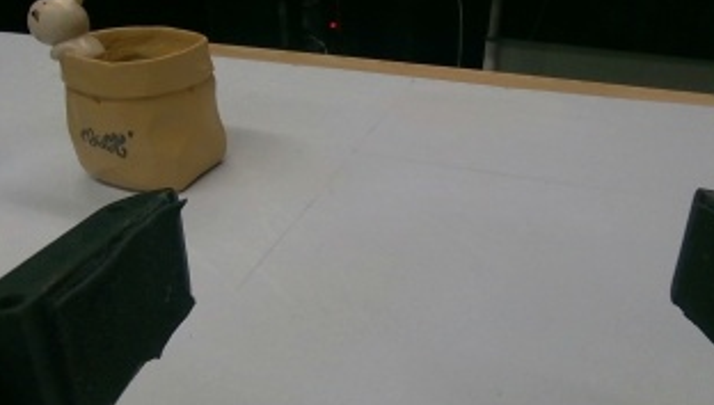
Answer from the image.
The actual distance between the surface at x=229, y=90 and the surface at x=621, y=179 is close to 12.3 inches.
The distance from the camera to the surface at x=255, y=337 is 7.7 inches.
The camera sees the surface at x=621, y=179 at a depth of 11.0 inches.
In this image, the depth of the surface at x=472, y=236 is roughly 9.5 inches.
Along the camera's viewing axis, the surface at x=229, y=90 is 16.9 inches out.
Of the surface at x=600, y=40 and the surface at x=339, y=392, the one sitting further away is the surface at x=600, y=40.
